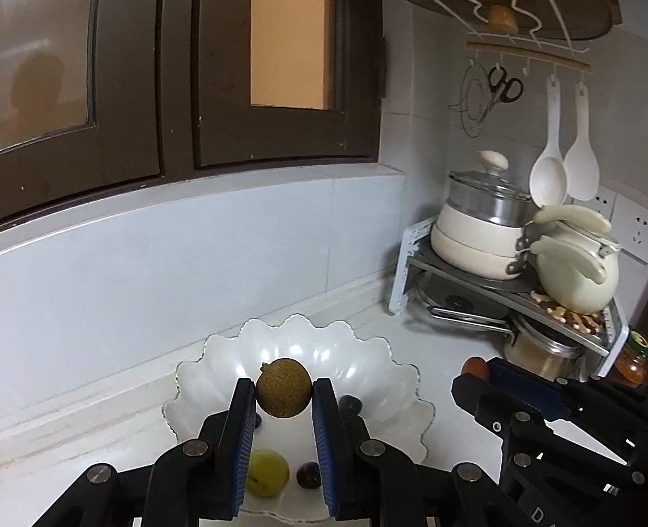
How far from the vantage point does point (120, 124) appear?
283 mm

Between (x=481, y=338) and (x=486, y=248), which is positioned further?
(x=481, y=338)

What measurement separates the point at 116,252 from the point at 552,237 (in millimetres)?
568

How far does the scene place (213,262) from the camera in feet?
1.18

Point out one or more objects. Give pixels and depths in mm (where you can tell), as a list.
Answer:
- green grape [268, 472]: 240 mm
- cream kettle [574, 269]
- round brown speckled fruit [283, 387]: 109 mm
- white scalloped bowl [208, 363]: 355 mm

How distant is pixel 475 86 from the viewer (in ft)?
1.52

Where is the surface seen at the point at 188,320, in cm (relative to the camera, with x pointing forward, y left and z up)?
(36.0, 16.4, -6.7)

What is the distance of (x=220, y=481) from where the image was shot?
61 millimetres

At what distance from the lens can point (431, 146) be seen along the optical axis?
0.59 metres

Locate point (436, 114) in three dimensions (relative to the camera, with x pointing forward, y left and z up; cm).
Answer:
(56.4, -22.9, 29.9)

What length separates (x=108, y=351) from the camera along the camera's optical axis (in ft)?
0.96

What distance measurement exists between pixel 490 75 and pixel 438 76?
0.388 ft

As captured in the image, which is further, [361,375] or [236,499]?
[361,375]

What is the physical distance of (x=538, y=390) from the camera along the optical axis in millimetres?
125

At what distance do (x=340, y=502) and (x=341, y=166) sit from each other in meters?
0.51

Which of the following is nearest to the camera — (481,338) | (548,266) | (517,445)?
(517,445)

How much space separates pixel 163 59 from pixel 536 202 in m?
0.55

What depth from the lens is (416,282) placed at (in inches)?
23.25
